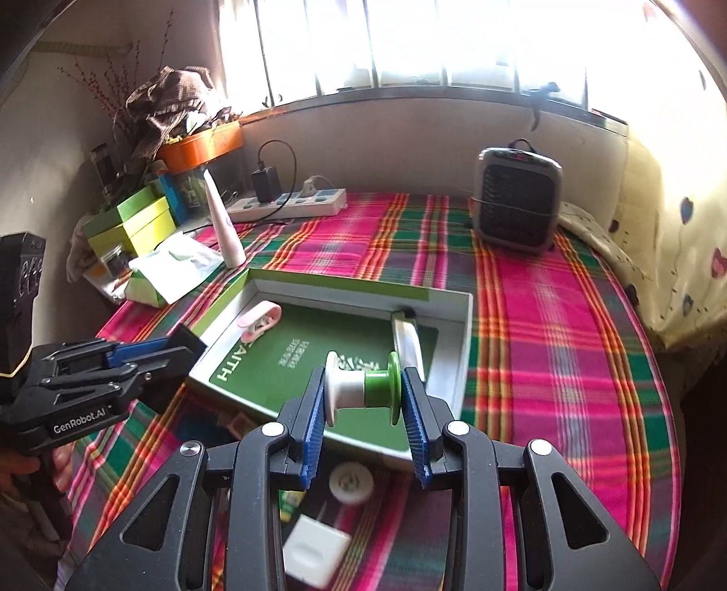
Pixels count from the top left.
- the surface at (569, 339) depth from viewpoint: 21.7 centimeters.
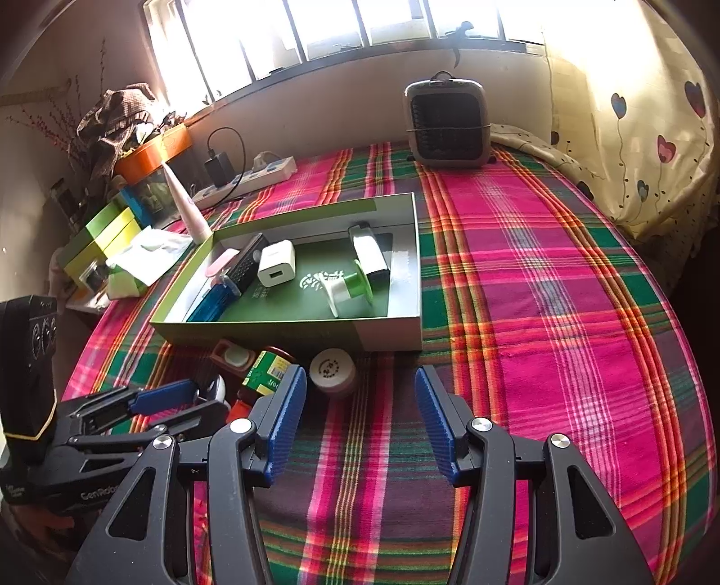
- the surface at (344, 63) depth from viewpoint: 41.3 centimeters.
